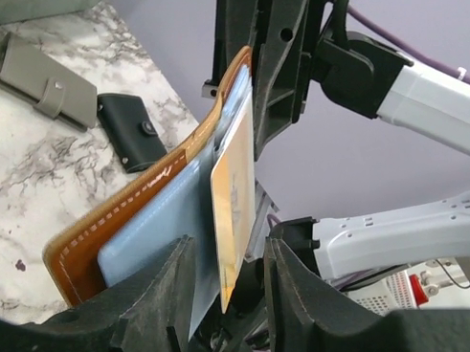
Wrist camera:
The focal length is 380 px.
Do I correct left or right to get aligned with the card holder near (72, 253)?

left

What's the approach-axis offset to the grey snap wallet near (25, 73) from the fingertips? Give it in m. Digits only.

0.259

what's the side-to-side gap from the fingers to the grey snap wallet near (25, 73)
Give it in m. Digits only. Use signs: + is right.

-0.217

